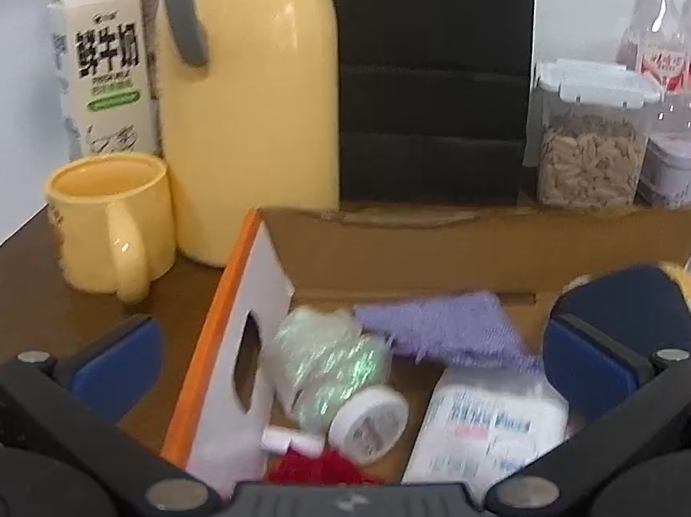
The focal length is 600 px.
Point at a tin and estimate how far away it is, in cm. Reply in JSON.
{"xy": [689, 179], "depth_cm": 51.6}
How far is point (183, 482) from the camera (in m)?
0.061
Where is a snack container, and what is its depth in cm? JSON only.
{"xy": [591, 142], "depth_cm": 51.5}
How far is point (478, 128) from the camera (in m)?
0.539
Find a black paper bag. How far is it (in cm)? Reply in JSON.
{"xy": [429, 24], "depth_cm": 51.6}
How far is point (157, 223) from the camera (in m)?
0.414
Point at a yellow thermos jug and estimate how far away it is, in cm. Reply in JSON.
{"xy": [249, 54], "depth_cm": 39.2}
